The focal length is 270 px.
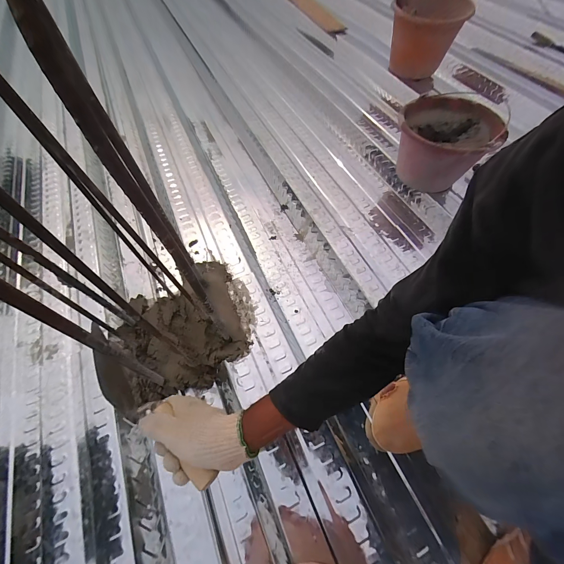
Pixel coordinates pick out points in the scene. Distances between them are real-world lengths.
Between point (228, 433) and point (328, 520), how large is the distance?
232 millimetres

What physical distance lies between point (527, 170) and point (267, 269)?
563 millimetres

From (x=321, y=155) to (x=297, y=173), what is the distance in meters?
0.197

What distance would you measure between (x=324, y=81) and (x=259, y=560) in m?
1.358

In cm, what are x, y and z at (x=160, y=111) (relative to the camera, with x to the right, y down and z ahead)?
(-43.5, -61.1, 96.2)

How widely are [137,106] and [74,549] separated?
3.927ft

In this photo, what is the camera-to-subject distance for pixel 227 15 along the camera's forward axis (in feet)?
5.007

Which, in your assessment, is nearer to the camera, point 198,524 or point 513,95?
point 198,524

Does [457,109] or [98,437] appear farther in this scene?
[457,109]

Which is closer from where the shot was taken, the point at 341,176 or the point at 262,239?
the point at 262,239

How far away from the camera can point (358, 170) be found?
2.907ft

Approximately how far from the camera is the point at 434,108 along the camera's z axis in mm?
699

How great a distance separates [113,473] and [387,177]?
3.181 feet

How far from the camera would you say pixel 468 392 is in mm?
142

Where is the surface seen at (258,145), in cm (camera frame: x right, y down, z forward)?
(-8.1, -46.3, 91.0)

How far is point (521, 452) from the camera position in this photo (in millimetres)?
119

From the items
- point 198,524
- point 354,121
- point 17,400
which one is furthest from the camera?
point 354,121

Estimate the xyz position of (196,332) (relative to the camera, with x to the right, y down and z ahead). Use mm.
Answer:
(-181, 107, 569)

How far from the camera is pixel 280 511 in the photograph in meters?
0.414

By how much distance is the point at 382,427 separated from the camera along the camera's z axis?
48.0 cm

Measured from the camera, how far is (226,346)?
1.748 ft

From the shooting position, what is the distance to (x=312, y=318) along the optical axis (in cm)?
62.0

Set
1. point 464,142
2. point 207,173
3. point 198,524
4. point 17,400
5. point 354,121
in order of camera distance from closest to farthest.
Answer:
point 198,524 → point 17,400 → point 464,142 → point 207,173 → point 354,121
